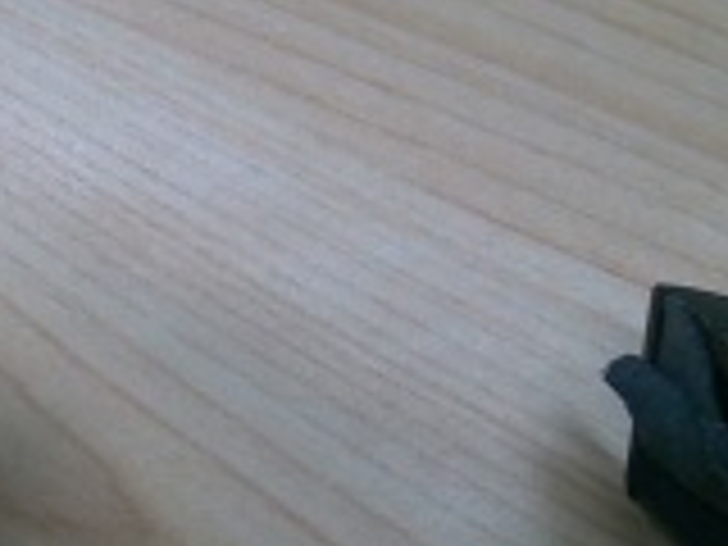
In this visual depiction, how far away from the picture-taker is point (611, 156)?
137 millimetres

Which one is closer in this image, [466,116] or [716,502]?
[716,502]

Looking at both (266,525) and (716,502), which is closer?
(716,502)

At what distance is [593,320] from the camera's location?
0.124 metres

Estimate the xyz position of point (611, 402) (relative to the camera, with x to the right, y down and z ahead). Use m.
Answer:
(0.028, 0.015, 0.120)

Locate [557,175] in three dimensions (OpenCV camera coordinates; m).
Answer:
(0.024, -0.013, 0.134)

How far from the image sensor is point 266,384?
0.372 feet

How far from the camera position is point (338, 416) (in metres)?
0.113

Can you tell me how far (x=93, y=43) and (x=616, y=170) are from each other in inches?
2.85

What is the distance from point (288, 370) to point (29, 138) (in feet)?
0.153

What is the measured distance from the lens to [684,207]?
0.135m

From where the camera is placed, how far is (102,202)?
12.2 cm

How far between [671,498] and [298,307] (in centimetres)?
4.8

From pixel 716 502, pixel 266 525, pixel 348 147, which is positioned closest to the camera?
pixel 716 502

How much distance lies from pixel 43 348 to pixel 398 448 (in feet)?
0.138

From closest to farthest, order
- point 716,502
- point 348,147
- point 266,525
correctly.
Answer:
point 716,502, point 266,525, point 348,147

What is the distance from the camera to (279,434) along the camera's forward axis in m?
0.110

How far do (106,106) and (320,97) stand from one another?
0.095ft

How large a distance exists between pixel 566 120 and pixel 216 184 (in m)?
0.048

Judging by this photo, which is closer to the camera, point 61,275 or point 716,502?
point 716,502

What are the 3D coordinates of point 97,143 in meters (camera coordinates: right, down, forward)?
(-0.035, -0.017, 0.126)

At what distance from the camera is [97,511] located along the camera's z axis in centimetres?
10.3

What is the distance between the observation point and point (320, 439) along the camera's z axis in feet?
0.364
